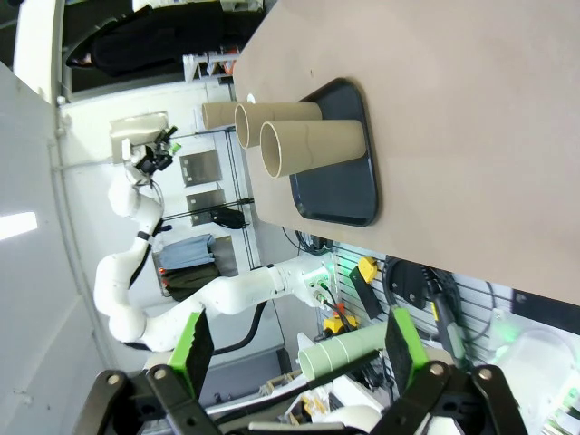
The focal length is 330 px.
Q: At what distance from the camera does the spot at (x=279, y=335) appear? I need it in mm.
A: 4835 millimetres.
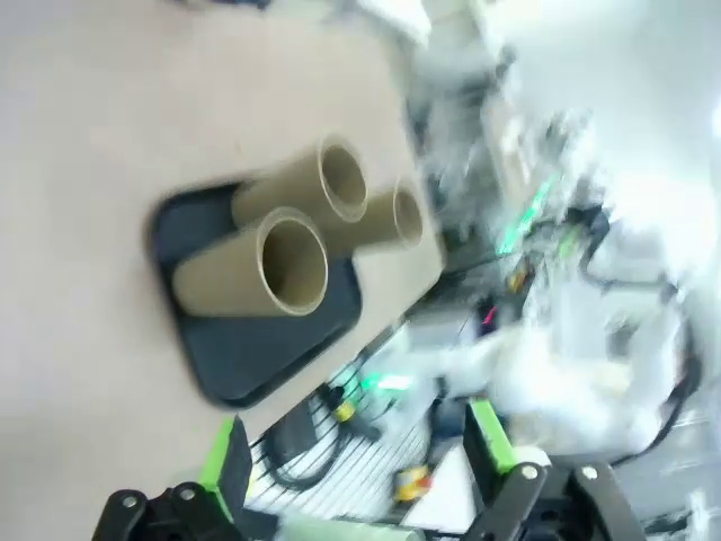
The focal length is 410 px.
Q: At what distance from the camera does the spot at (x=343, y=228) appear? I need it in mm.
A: 570 millimetres.
